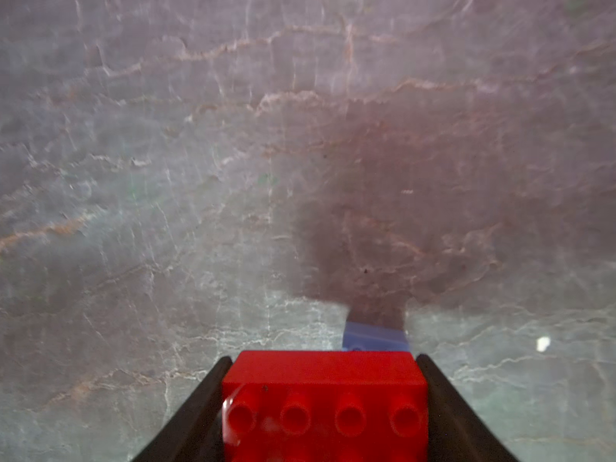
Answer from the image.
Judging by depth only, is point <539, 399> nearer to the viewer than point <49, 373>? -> Yes
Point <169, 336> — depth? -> Approx. 16.7 centimetres
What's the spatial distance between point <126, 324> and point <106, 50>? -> Approx. 17.6 centimetres
